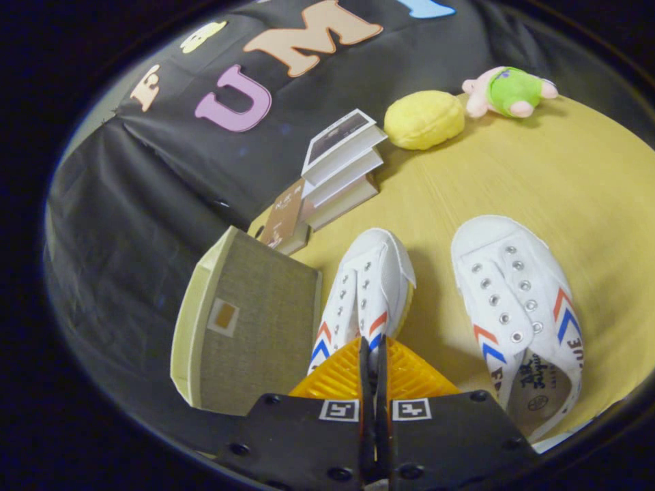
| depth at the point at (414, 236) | 11.1 in |
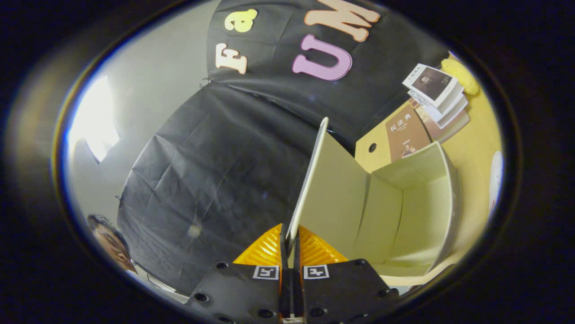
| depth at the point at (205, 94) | 35.1 in |
